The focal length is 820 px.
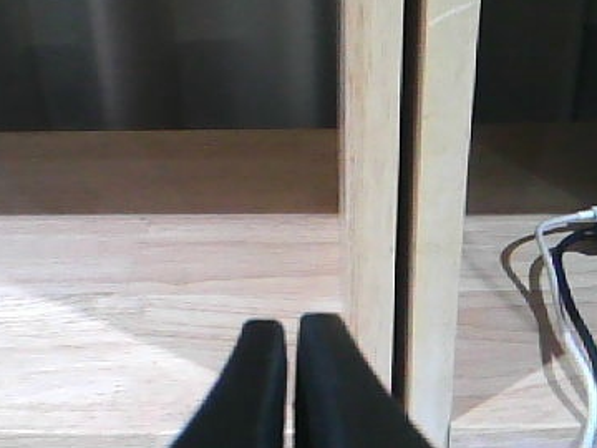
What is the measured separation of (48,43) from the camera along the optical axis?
2.118 feet

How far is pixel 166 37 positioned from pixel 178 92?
0.153 feet

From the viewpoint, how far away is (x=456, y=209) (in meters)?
0.285

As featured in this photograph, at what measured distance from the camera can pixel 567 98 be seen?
648 mm

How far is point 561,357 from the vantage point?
367 millimetres

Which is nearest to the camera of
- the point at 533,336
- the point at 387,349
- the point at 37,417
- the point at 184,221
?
the point at 387,349

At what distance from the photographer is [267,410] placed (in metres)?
0.091

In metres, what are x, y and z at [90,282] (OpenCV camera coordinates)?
(-0.106, 0.030, 0.424)

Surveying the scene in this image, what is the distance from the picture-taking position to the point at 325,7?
62.8cm

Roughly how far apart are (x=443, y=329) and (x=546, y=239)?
0.159 meters

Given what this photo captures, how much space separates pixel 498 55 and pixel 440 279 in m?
0.372

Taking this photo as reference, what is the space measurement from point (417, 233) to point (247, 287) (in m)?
0.146

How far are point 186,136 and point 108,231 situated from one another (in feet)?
0.461

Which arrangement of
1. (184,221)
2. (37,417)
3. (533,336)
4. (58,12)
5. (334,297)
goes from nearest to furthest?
(37,417) < (533,336) < (334,297) < (184,221) < (58,12)

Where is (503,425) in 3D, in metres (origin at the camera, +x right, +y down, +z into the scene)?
(0.082, 0.080, 0.337)

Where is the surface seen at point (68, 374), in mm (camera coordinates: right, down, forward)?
(-100, 65, 365)

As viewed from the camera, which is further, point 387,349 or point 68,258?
point 68,258

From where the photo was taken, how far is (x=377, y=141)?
10.55 inches

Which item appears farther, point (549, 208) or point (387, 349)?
point (549, 208)

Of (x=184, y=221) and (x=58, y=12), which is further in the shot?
(x=58, y=12)

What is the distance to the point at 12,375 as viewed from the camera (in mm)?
365

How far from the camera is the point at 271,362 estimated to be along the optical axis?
0.102m

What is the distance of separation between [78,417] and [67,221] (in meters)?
0.165
